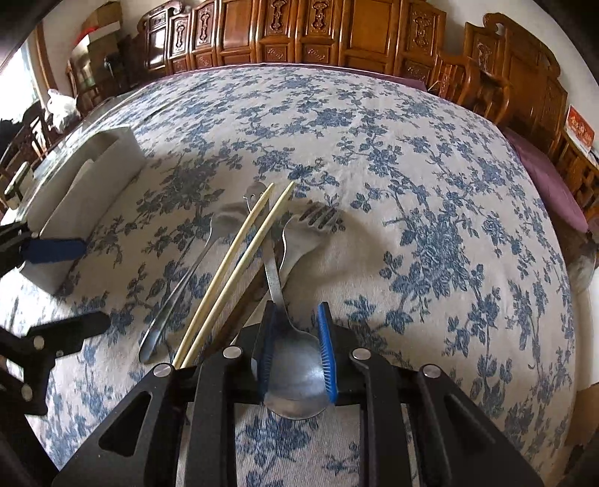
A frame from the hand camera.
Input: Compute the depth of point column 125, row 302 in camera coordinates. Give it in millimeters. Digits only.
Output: 134
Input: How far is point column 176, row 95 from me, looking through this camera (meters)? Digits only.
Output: 0.371
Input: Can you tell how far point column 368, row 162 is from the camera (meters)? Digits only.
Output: 0.206
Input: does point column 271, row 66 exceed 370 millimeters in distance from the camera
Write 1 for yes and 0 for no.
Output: 1
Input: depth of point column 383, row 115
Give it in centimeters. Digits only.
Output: 27.2
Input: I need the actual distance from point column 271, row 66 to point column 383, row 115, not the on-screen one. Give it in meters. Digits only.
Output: 0.899
